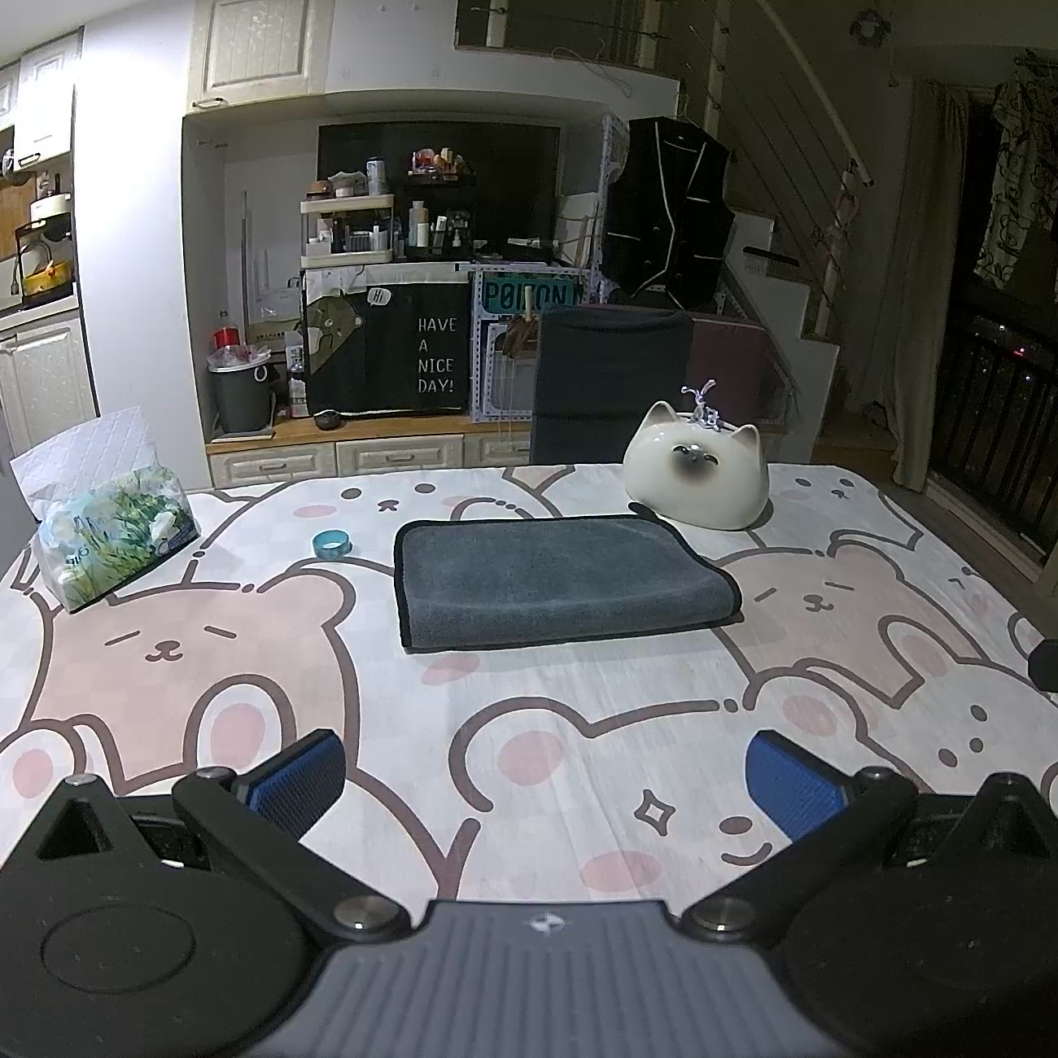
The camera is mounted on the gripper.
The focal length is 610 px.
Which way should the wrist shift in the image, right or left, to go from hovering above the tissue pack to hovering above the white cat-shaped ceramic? right
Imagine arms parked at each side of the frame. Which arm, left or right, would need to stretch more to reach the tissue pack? right
